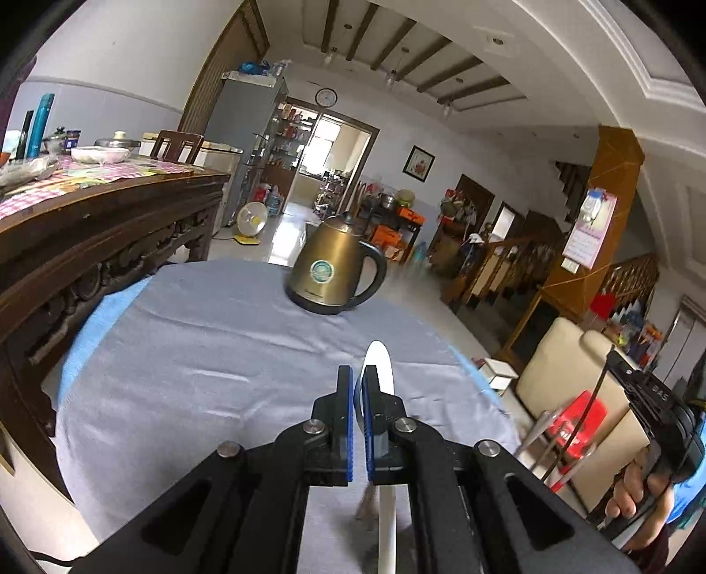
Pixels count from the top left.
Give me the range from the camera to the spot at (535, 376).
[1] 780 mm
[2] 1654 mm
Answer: [2]
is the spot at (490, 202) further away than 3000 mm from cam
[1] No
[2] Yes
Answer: [2]
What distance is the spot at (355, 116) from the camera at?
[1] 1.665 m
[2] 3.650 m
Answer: [2]
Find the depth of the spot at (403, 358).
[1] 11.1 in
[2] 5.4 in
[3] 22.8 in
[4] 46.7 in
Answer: [3]
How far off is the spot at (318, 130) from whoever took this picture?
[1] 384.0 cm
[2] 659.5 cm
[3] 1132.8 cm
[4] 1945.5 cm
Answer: [1]
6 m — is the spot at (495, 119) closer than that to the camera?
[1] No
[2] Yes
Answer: [2]
